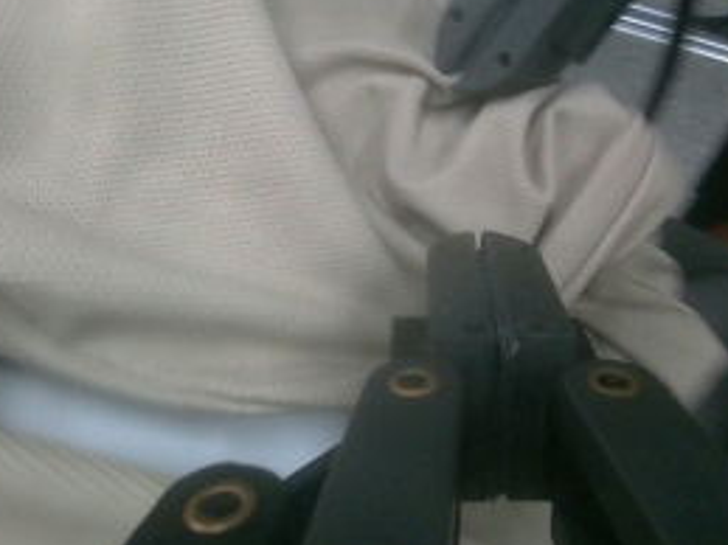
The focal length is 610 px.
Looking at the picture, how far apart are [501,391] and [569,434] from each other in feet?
0.036

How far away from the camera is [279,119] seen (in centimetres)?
10.3

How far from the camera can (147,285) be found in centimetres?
9.8

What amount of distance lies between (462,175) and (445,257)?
0.064 feet

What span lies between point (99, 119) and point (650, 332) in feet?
0.332

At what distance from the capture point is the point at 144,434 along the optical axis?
4.14 inches

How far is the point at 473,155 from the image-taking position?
106 mm

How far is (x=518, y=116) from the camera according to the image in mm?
108

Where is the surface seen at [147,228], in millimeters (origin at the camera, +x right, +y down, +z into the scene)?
(-34, -7, 100)

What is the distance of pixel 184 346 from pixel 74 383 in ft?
0.064

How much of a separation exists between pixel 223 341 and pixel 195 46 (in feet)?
0.162

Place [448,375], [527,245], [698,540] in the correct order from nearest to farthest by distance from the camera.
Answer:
[698,540]
[448,375]
[527,245]

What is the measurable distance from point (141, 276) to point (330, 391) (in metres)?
0.035

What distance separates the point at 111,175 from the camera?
0.100 metres

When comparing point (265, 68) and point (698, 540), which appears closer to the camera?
point (698, 540)

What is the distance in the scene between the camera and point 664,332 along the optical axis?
108mm

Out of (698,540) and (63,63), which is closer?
(698,540)

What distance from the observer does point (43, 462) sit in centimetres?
9.9

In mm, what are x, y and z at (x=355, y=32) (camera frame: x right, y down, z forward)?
(-1, -46, 115)

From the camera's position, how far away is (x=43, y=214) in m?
0.098

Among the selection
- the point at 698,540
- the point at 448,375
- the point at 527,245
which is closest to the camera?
the point at 698,540

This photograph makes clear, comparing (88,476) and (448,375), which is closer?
(448,375)

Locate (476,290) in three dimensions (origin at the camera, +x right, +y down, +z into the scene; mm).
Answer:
(16, 3, 84)
